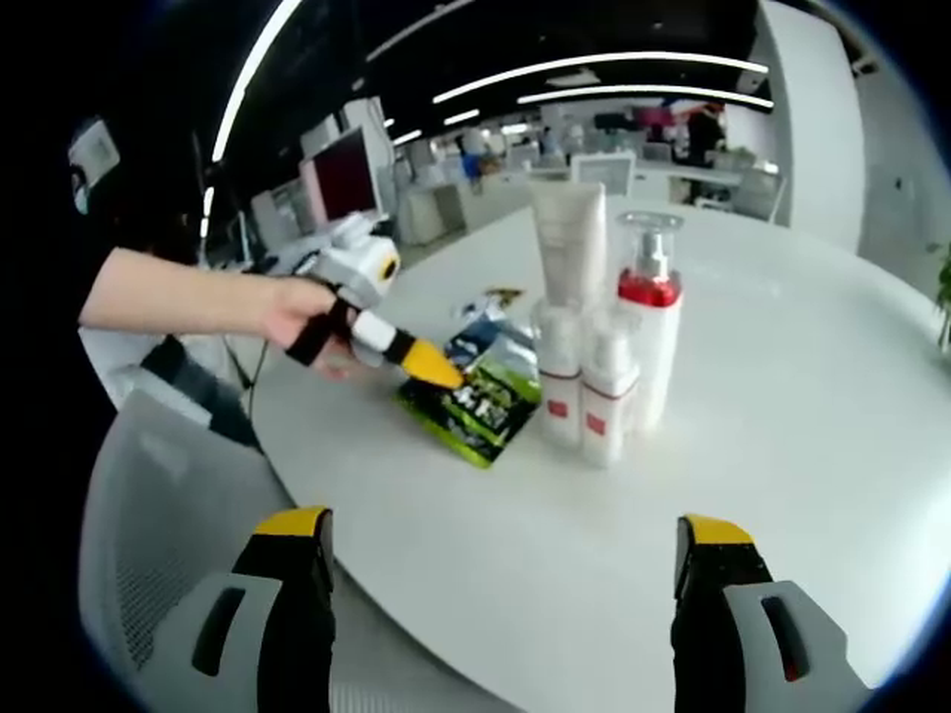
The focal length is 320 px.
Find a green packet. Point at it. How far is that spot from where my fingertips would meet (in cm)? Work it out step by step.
Where the fingertips would meet: pixel (521, 501), depth ~ 12.8 cm
Green packet: pixel (477, 419), depth ~ 26.4 cm
Forward = object depth - fingertip depth = 26.4 - 12.8 = 13.6 cm
Right of the fingertips ~ -2.6 cm
Down from the fingertips ~ -1.6 cm
Total distance = sqrt(forward**2 + right**2 + down**2) = sqrt(13.6**2 + (-2.6)**2 + (-1.6)**2) = 13.9 cm
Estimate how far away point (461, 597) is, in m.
0.164
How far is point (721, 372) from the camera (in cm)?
25.7
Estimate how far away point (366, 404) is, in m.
0.335
